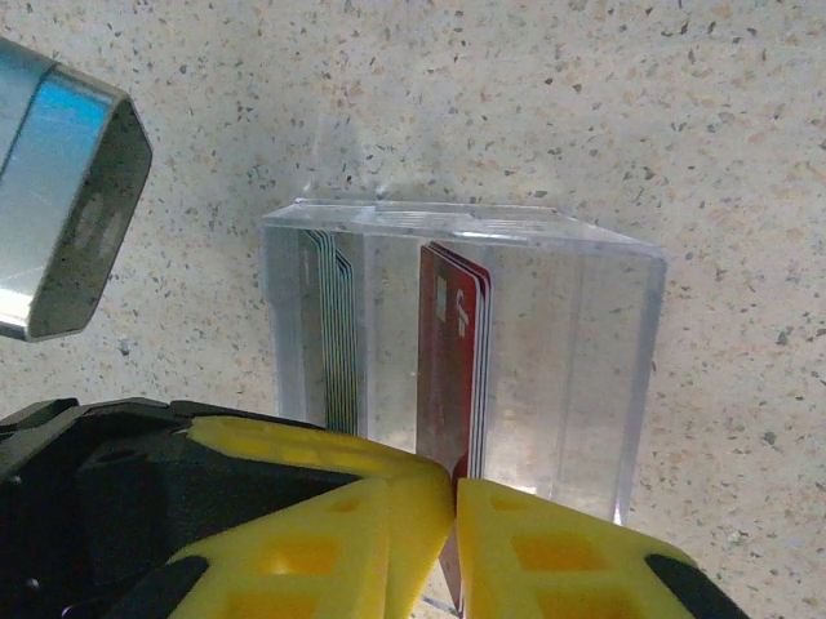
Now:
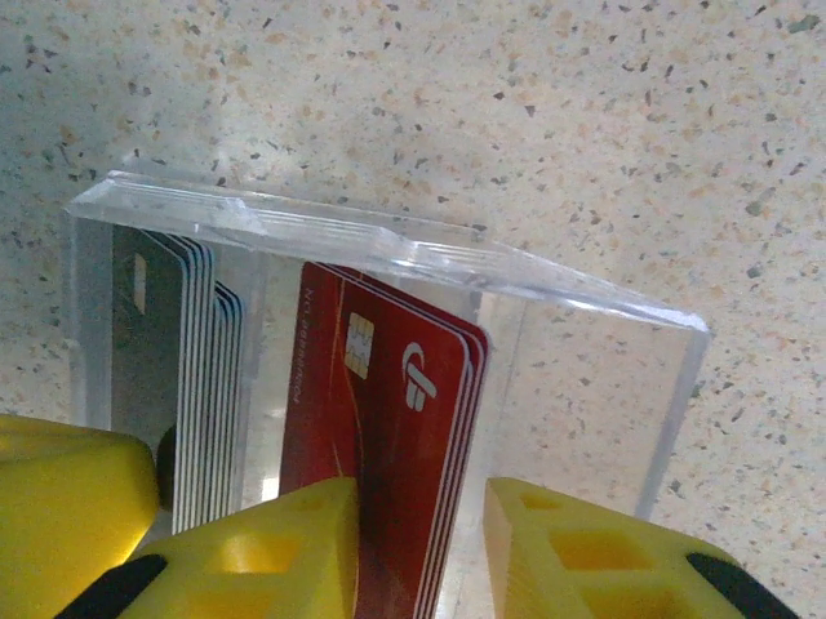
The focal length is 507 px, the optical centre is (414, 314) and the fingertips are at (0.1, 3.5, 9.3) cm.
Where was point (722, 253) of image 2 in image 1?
[796, 194]
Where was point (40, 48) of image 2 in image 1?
[244, 107]
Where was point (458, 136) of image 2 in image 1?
[517, 119]
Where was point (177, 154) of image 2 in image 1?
[321, 162]
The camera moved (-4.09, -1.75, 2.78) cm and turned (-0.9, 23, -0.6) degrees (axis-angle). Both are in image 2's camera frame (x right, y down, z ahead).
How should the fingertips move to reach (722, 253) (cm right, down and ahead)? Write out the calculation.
Match in image 1: (796, 194)
Lens distortion: small
With the camera's turn undone = (796, 194) rotated by (0.9, -23, 0.6) degrees = (542, 210)
Shift in x = 542 - 722 = -180 px
Pixels from centre = 542 - 414 = 128 px
Depth = (focal length * move right - pixels from centre * move ahead) / shift = (507 * (-4.09) - 128 * 2.78) / (-180) = (-2073.63 - 355.84) / (-180) = -2429.47 / (-180) = 13.5 cm
Right of the camera = (x - centre x) * depth / focal length = (722 - 414) * 13.5 / 507 = 8.2 cm
Down from the camera = (y - centre y) * depth / focal length = (253 - 314) * 13.5 / 507 = -1.6 cm
From the fingertips = (right, down, depth) - fingertips = (8.2, -1.6, 13.5) - (0.1, 3.5, 9.3) = (8.1, -5.1, 4.2) cm
If I closed now, would that point be between the fingertips? no
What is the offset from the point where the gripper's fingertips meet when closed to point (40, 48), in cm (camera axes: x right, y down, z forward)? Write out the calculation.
Match in image 1: (244, 107)
Lens distortion: small
With the camera's turn undone = (244, 107) rotated by (0.9, -23, 0.6) degrees = (-35, 37)
Shift in x = -35 - 40 = -75 px
Pixels from centre = -35 - 414 = -449 px
Depth = (focal length * move right - pixels from centre * move ahead) / shift = (507 * (-4.09) - (-449) * 2.78) / (-75) = (-2073.63 - (-1248.22)) / (-75) = -825.41 / (-75) = 11.0 cm
Right of the camera = (x - centre x) * depth / focal length = (40 - 414) * 11.0 / 507 = -8.1 cm
Down from the camera = (y - centre y) * depth / focal length = (48 - 314) * 11.0 / 507 = -5.8 cm
From the fingertips = (right, down, depth) - fingertips = (-8.1, -5.8, 11.0) - (0.1, 3.5, 9.3) = (-8.2, -9.3, 1.7) cm
If I closed now, would that point be between the fingertips? no
